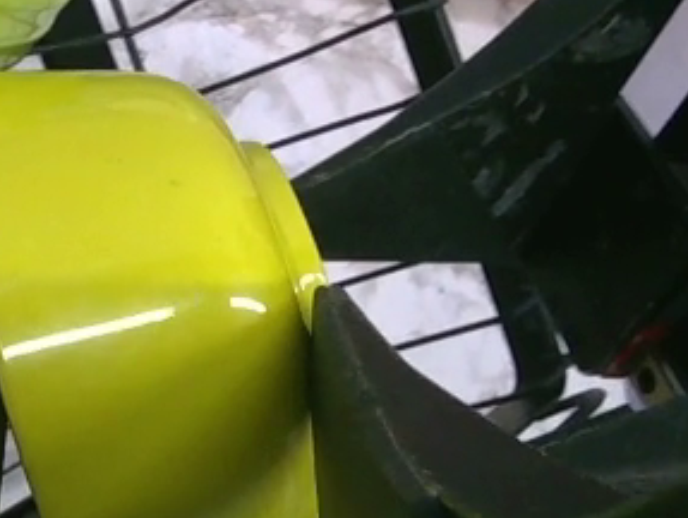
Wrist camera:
Seen from the camera, the surface at <540, 363> lies at a depth of 31 cm.
Looking at the surface at <483, 334> and the surface at <518, 468>, the one further back is the surface at <483, 334>.
The Euclidean distance from the surface at <602, 471> to the surface at <499, 73> measures 9 cm.
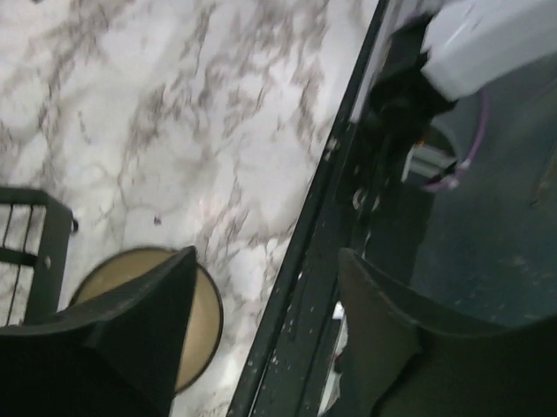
Seen from the camera, the surface at <209, 373> lies at a depth of 33 cm.
Looking at the surface at <86, 336> and the surface at <42, 40>, the one further back is the surface at <42, 40>.
The Euclidean distance from the surface at <209, 373> to the surface at <86, 336> measures 30 cm.
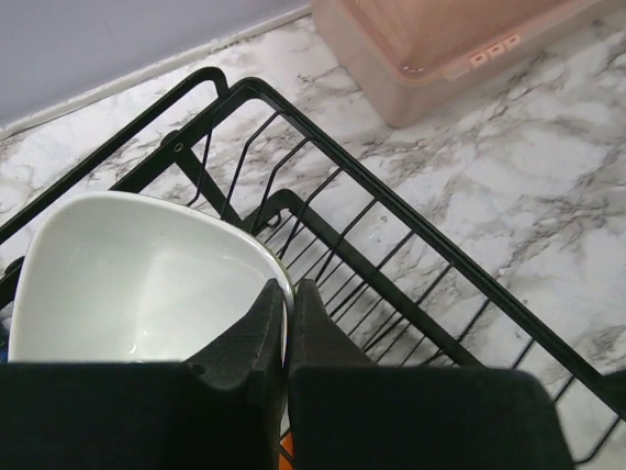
Seen from the camera, the surface at <364, 23> lies at a depth of 40 cm.
Looking at the surface at <163, 252> and the surface at <375, 179>, the one further back is the surface at <375, 179>.
The Euclidean distance from the surface at <501, 350> to the surface at <364, 23> measures 34 cm.
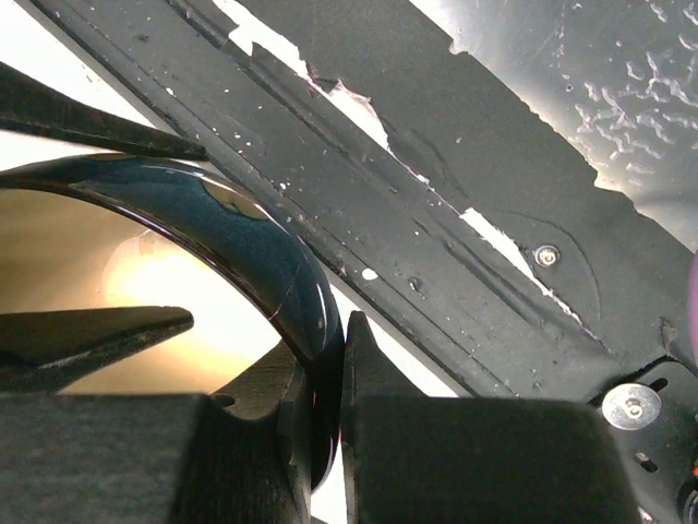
Seen from the camera, the surface at <273, 23> lies at a depth of 23 cm.
Looking at the surface at <585, 99> and the surface at <296, 240>, the one further back is the surface at <585, 99>.
The Euclidean distance from the surface at <493, 97> to the surface at <273, 23> measures 12 cm.
